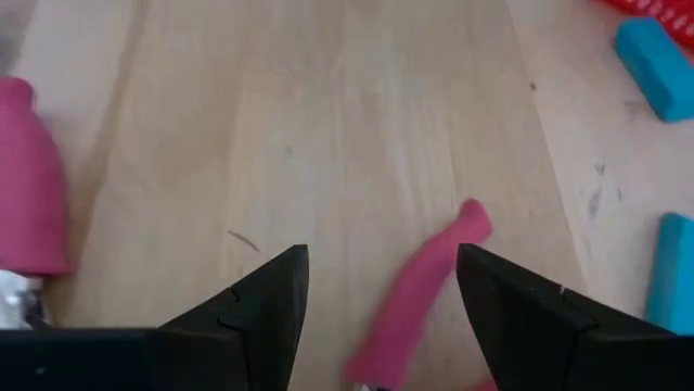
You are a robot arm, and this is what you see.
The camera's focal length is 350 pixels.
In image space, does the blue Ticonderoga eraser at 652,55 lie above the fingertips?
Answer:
Yes
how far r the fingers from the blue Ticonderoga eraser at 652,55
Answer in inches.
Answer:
About 7.1 in
